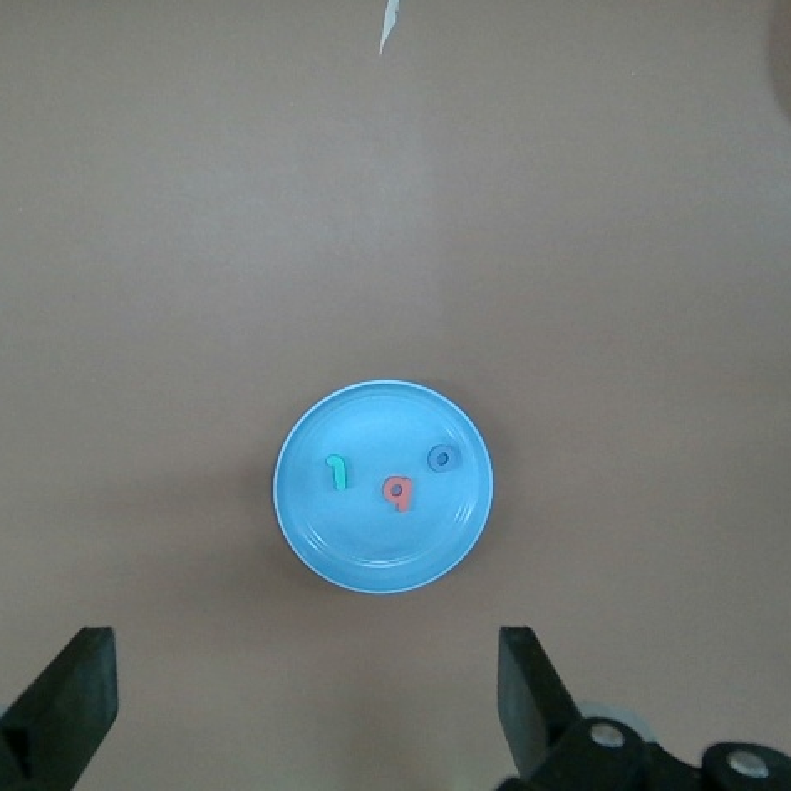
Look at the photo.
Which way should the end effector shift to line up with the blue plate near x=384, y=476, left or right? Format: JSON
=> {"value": "right"}
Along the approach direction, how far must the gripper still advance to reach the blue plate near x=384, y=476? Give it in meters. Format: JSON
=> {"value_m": 0.436}
